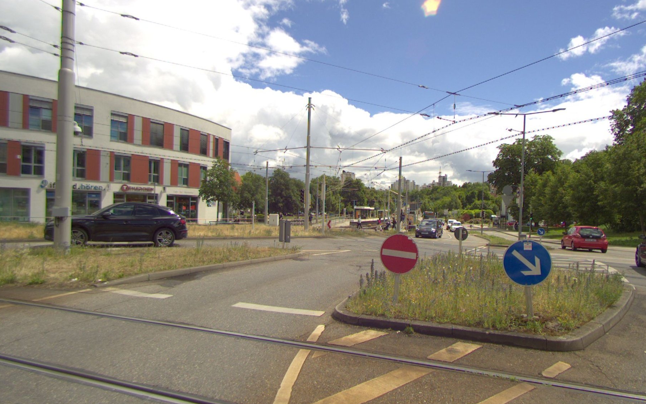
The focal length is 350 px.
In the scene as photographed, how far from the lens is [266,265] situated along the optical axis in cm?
1015

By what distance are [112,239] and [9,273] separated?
5.85 m

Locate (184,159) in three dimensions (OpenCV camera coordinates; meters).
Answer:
(-16.76, -4.89, 43.06)

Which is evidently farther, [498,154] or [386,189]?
[498,154]

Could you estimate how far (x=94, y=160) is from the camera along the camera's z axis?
3504 centimetres

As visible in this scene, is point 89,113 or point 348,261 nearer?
point 348,261

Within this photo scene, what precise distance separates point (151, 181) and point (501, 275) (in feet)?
135

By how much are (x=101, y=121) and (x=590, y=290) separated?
4074cm

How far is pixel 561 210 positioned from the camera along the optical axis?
44.6 m

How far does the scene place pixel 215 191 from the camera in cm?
4023

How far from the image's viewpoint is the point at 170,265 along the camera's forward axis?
883 centimetres

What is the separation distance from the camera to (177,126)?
42071 millimetres

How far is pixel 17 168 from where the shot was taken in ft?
103

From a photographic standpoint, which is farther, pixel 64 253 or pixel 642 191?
pixel 642 191

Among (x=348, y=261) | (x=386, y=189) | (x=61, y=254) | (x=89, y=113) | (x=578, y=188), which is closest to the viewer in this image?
(x=61, y=254)

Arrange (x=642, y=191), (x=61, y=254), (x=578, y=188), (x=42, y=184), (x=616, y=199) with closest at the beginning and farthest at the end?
(x=61, y=254) < (x=642, y=191) < (x=616, y=199) < (x=42, y=184) < (x=578, y=188)

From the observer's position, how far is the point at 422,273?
7.47 meters

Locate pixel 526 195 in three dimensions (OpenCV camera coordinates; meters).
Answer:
(36.84, -1.19, 63.29)

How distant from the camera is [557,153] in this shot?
234ft

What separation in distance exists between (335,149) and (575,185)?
28.7 m

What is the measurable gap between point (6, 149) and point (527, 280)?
4012 centimetres

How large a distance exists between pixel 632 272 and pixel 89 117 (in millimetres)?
41274

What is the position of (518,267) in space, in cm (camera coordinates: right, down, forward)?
(260, 84, 464)
